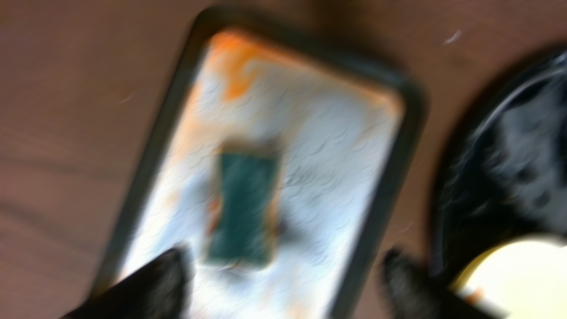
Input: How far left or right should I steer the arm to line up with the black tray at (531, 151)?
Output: 8.8 in to the right
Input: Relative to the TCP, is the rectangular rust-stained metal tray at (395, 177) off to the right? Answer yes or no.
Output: yes
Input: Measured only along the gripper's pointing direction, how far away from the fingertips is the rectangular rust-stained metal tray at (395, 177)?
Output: 5.9 in
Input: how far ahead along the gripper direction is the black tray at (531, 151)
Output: 6.4 in
